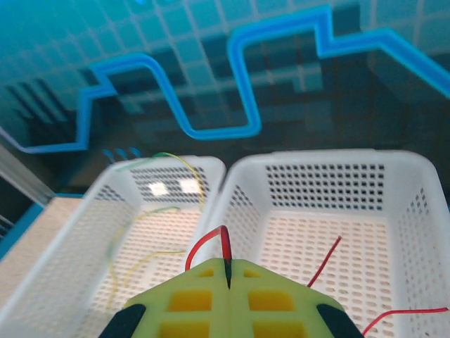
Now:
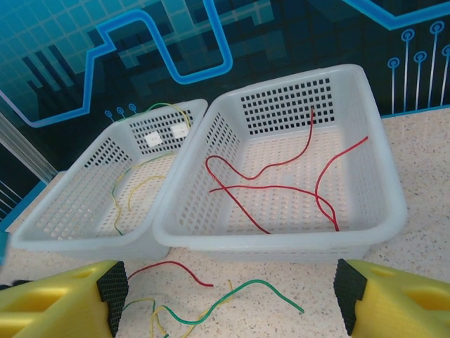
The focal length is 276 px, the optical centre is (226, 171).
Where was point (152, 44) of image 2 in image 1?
[159, 93]
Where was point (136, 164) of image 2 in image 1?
[137, 213]
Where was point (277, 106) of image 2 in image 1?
[310, 182]
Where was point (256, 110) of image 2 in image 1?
[283, 182]
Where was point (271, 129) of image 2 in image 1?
[300, 204]
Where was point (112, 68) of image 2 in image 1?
[111, 111]
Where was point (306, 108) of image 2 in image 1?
[348, 191]
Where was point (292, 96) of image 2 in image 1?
[332, 175]
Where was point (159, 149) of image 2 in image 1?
[164, 200]
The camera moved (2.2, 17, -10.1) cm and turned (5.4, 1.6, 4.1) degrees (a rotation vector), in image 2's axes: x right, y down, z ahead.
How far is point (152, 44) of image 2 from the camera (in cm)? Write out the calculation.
In image 1: (159, 93)
Lens distortion: small
With the camera's turn undone = (159, 93) rotated by (-5.4, -1.6, -4.1) degrees = (148, 125)
Shift in y = 125 − 44 = 81 px
Pixels from centre = 125 − 171 = -46 px
Depth = (focal length × move down − pixels from centre × move ahead) ÷ shift = (276 × 17 − (-46) × (-10.1)) ÷ 81 = (4692 − 464.6) ÷ 81 = 4227.4 ÷ 81 = 52.2 cm
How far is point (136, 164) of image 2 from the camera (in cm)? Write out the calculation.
In image 1: (137, 213)
Lens distortion: small
With the camera's turn undone = (137, 213) rotated by (-5.4, -1.6, -4.1) degrees = (131, 247)
Shift in y = 247 − 164 = 83 px
Pixels from centre = 247 − 171 = 76 px
Depth = (focal length × move down − pixels from centre × move ahead) ÷ shift = (276 × 17 − 76 × (-10.1)) ÷ 83 = (4692 − (-767.6)) ÷ 83 = 5459.6 ÷ 83 = 65.8 cm
